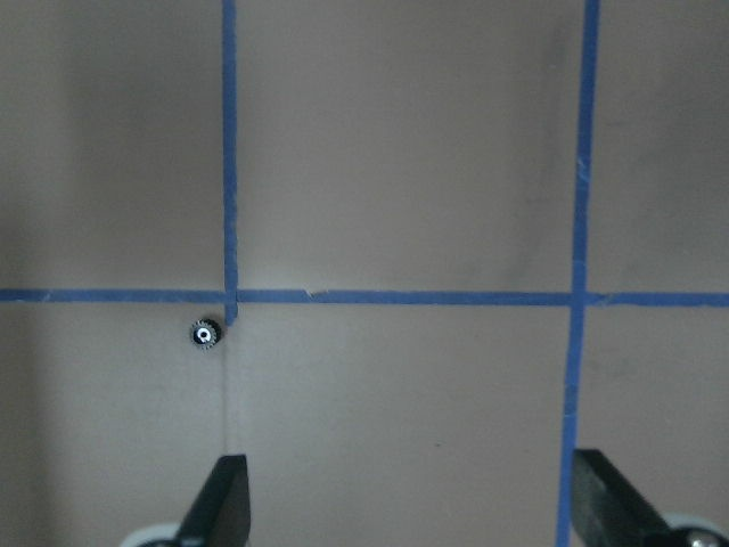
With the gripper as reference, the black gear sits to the left.
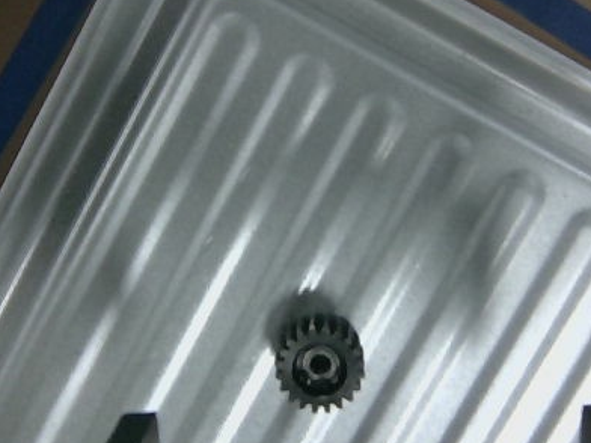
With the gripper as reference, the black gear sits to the left.
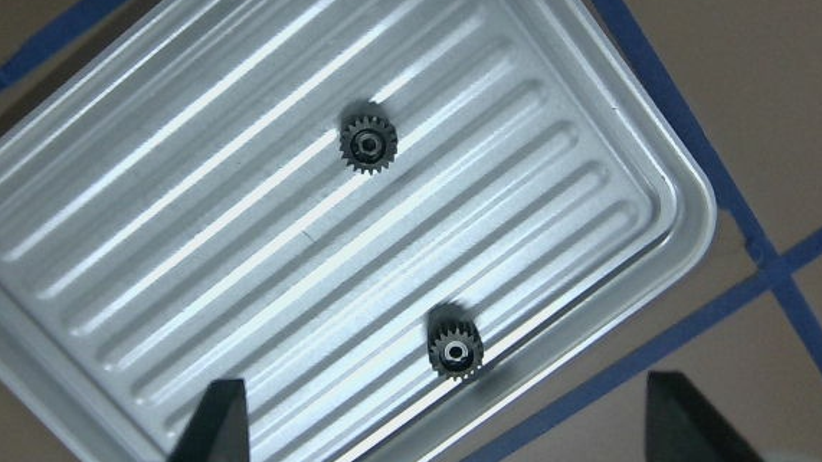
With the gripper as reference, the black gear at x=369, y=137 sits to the left.
